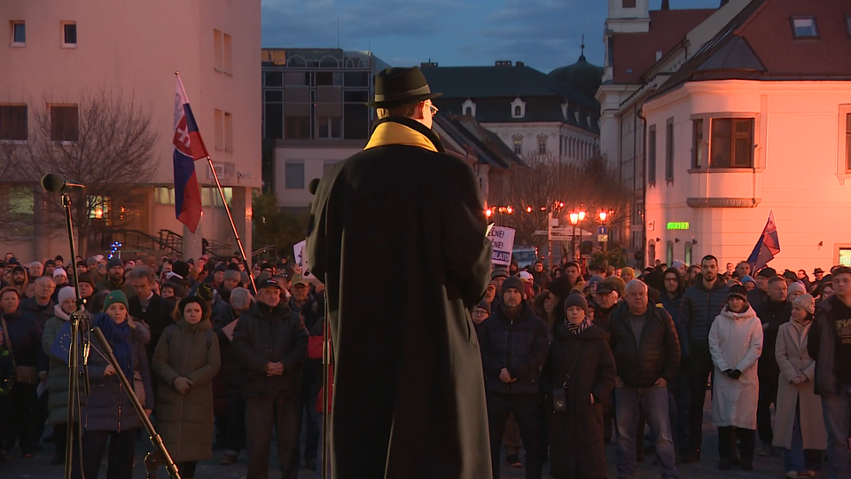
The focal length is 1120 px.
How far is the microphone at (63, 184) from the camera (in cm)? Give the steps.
Opposite edges: (41, 185), (84, 185)
Real size across the view ≈ 20.1 cm
Size in the image = 84 - 41 = 43 px
Depth = focal length · real size / size in the image = 1120 · 20.1 / 43 = 523.5 cm
